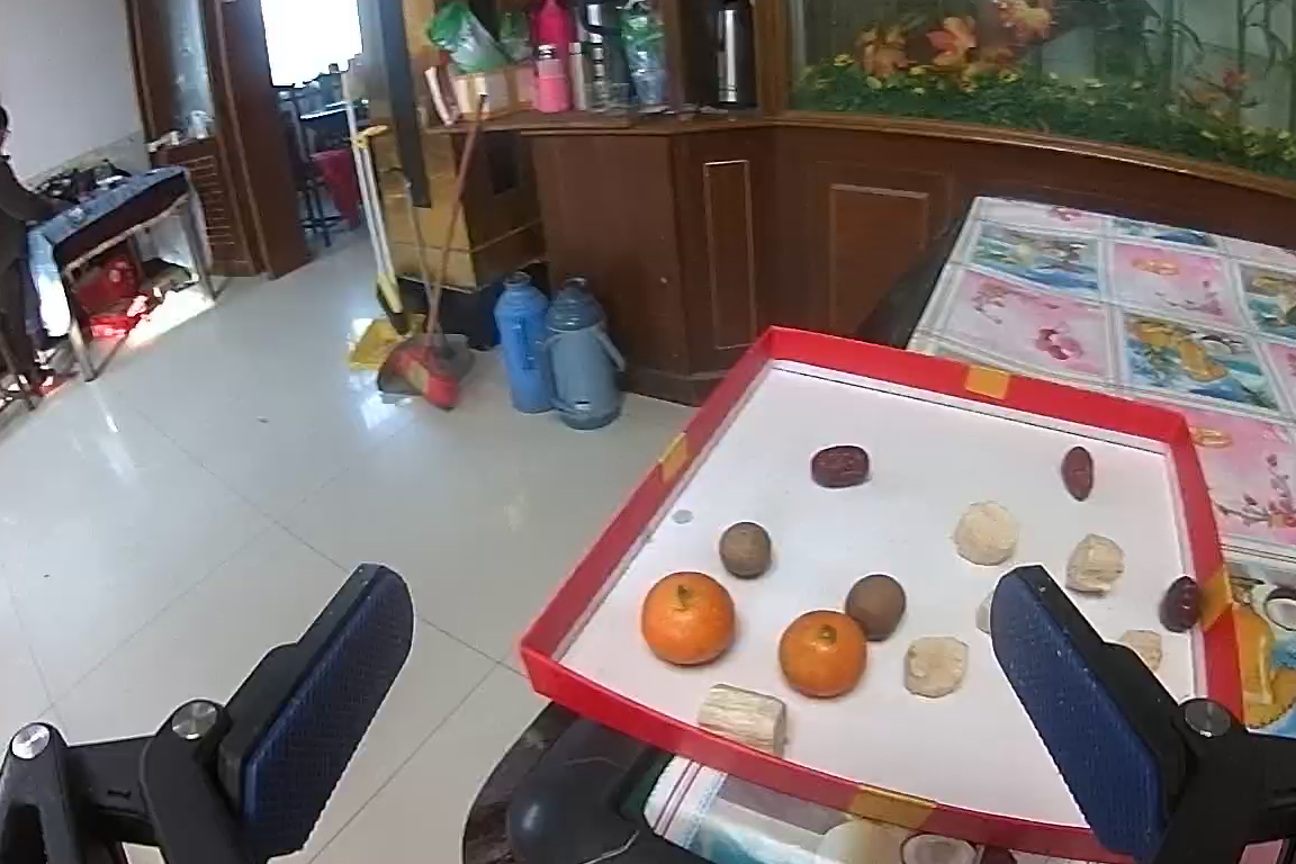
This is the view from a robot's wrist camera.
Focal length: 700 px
1. Tell me if the orange located at (687,614) is wider than 1.5 cm. True or false?
true
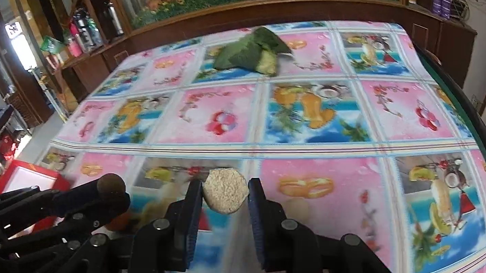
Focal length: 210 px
2. Tell me if the pale grainy disc located at (225,187) is wider than 1 cm. True or false?
true
